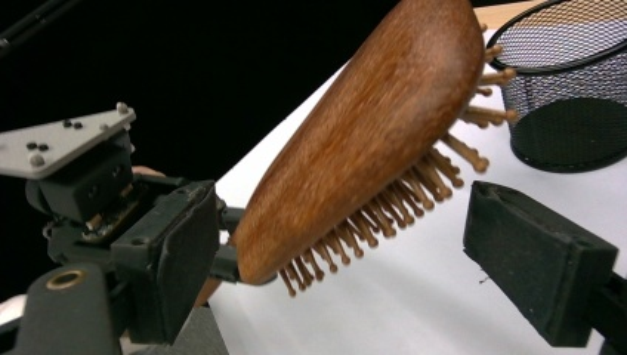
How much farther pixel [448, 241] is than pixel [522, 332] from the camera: 6.5 cm.
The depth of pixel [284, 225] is 10.6 cm.
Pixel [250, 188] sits 47.3 cm from the camera.
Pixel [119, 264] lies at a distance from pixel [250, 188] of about 41.6 cm.
